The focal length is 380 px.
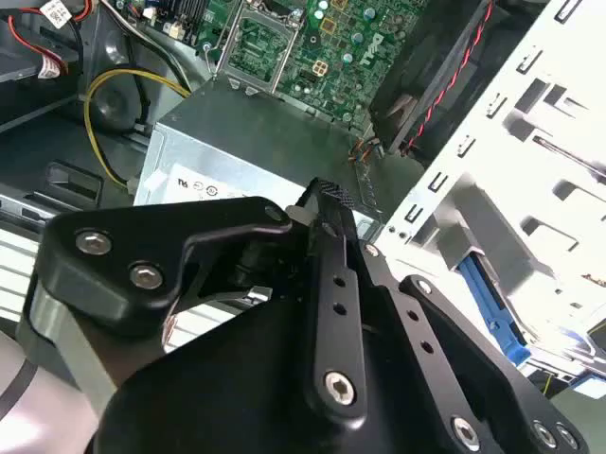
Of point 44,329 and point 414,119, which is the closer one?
point 44,329

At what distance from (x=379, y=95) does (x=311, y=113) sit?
82 mm

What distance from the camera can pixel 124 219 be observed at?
8.2 centimetres

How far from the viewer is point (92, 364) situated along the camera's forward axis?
6.4 cm

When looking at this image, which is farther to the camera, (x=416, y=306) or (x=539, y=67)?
(x=539, y=67)

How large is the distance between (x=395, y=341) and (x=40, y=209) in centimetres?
22.7

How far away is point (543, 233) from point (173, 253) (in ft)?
1.37

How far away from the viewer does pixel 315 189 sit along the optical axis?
158 mm

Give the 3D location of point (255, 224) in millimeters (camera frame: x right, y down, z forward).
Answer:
(-13, 0, 103)

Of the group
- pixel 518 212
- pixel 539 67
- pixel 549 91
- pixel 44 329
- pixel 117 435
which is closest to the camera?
pixel 117 435

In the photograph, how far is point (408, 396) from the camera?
0.243 feet

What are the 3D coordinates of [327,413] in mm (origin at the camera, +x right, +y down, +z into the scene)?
(4, 29, 58)

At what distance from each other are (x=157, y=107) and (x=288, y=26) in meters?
0.14

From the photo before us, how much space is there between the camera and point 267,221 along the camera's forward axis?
0.11 meters

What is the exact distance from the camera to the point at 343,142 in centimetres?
31.9

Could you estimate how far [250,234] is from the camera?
0.10 meters

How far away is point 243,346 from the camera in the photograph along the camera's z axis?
73mm

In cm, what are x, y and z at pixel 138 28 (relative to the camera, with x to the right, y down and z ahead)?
(-13.3, -16.1, 30.4)

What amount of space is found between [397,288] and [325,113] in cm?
25.0

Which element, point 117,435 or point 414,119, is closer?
point 117,435

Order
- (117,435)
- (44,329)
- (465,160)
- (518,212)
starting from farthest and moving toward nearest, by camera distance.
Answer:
1. (518,212)
2. (465,160)
3. (44,329)
4. (117,435)

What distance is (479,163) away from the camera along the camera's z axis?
1.199 feet

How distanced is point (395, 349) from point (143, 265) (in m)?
0.06
